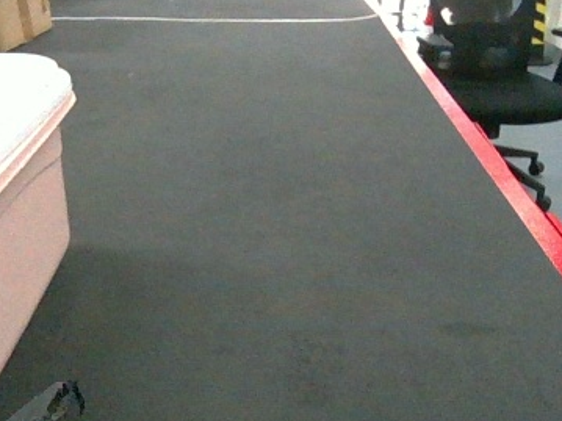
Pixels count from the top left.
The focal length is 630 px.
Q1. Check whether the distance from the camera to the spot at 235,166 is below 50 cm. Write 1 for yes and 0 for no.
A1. 0

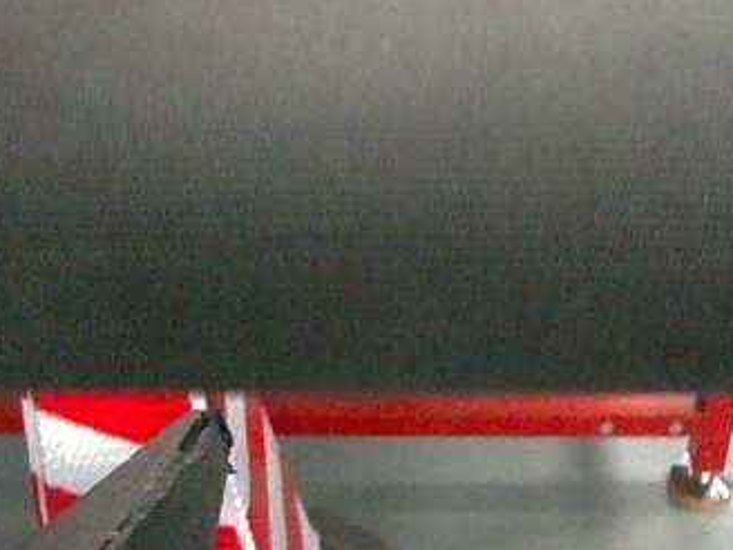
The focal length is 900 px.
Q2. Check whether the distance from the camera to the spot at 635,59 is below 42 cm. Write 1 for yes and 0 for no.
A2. 1

